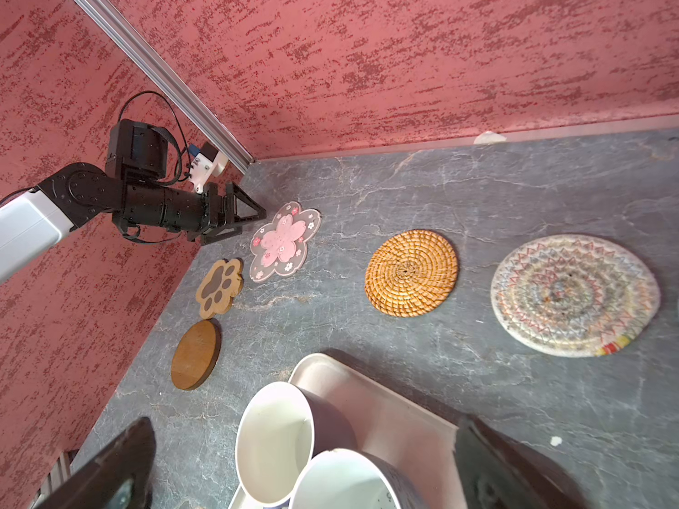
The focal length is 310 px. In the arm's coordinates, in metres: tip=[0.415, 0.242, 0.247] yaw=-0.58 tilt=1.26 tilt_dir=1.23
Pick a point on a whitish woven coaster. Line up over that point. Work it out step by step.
Whitish woven coaster: at (575, 292)
Going straight down, the gripper lands at: (471, 499)
Offset right in the picture ~ 0.127 m
Offset up in the picture ~ 0.122 m
Picture right, in the arm's axes = (cos(yaw), sin(yaw)) = (cos(-0.58), sin(-0.58)) = (0.836, -0.548)
Picture up, in the arm's axes = (-sin(yaw), cos(yaw)) = (0.548, 0.836)
Move = offset right * picture right + offset up * picture up = 0.127 * (0.836, -0.548) + 0.122 * (0.548, 0.836) = (0.173, 0.032) m
New position = tip + move = (0.415, 0.242) + (0.173, 0.032) = (0.588, 0.274) m
Distance to move = sqrt(0.173**2 + 0.032**2) = 0.176 m
Lined up to begin with (within 0.02 m)? 0.176 >= 0.02, so no
